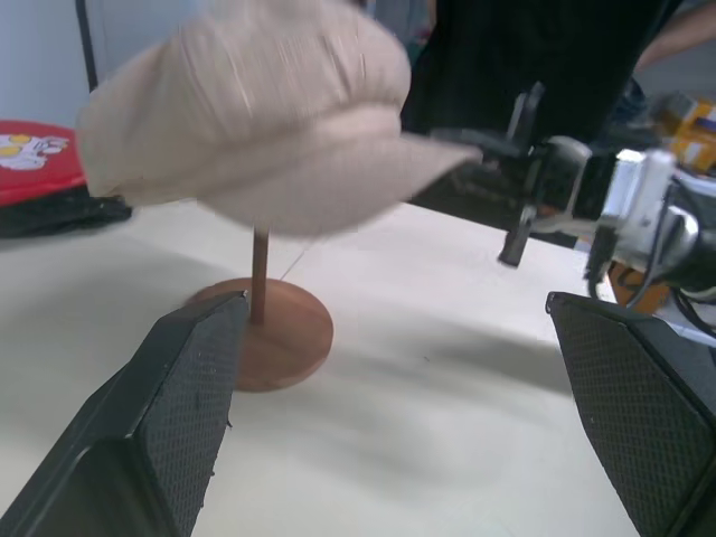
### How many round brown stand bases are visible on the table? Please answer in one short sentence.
There is one round brown stand base on the table.

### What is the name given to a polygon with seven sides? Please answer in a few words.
A heptagon.

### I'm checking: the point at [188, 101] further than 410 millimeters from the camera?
No.

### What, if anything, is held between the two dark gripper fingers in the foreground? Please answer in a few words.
Nothing; the gripper is empty.

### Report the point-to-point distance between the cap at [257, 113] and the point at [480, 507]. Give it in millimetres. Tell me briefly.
About 272 millimeters apart.

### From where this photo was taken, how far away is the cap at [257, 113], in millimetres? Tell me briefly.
Approximately 199 millimeters.

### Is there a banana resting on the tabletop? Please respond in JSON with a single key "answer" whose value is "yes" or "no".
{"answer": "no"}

